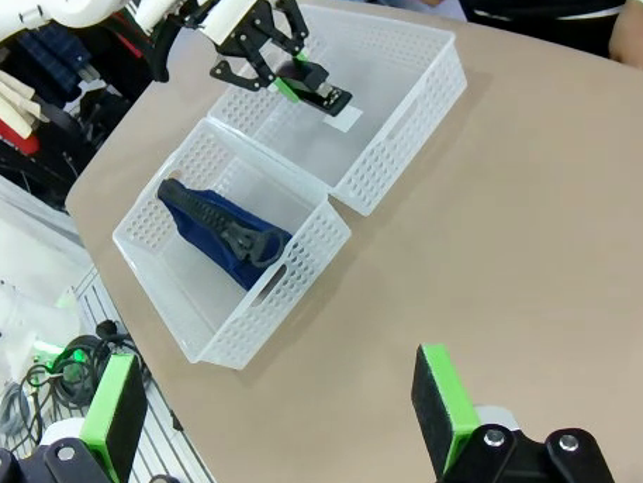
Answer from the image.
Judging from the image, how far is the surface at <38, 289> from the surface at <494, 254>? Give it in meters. I'd say 2.048 meters.
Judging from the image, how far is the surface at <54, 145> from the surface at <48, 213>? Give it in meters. I'd say 0.470 meters.
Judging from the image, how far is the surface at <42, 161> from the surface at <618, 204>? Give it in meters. I'd say 2.601 meters.
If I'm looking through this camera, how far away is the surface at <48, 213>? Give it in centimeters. Roughly 227.4 centimeters.
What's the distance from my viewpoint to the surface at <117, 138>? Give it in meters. 0.977 meters.
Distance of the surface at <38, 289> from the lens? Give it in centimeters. Roughly 195.8 centimeters.
